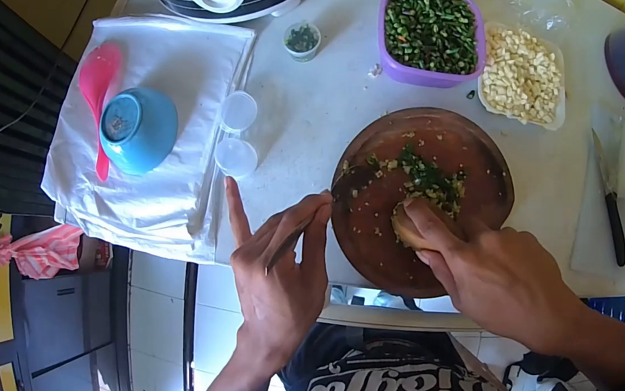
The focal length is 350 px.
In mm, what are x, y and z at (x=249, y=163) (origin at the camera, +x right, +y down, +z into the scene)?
(-67, -34, 365)

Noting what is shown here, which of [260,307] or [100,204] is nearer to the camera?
[260,307]

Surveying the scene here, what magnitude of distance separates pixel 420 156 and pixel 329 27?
19.0cm

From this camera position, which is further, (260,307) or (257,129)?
(257,129)

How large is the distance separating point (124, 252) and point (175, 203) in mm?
1065

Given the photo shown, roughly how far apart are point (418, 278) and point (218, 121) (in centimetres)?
27.2

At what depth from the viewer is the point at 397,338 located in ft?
1.438

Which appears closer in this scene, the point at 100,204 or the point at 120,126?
the point at 120,126

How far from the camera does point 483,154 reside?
340 millimetres

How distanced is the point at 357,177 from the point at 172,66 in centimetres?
26.5

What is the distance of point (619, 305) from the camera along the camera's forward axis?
3.123 ft

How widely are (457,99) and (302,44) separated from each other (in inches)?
7.46

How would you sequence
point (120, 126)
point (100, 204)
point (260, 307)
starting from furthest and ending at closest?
point (100, 204), point (120, 126), point (260, 307)

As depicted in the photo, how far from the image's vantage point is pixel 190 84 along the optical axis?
379 mm

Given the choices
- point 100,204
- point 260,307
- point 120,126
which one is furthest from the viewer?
point 100,204

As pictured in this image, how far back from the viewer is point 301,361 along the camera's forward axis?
16.92 inches

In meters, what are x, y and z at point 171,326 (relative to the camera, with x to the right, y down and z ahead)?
(-0.589, 0.529, 1.263)

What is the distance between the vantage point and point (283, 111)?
1.231 feet

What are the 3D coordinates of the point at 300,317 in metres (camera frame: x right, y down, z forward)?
(-0.012, 0.092, 0.252)

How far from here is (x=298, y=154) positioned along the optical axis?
373 millimetres

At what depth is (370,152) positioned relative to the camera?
1.137ft

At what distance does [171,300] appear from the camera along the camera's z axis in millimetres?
1272

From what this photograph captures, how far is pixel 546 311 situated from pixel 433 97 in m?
0.265
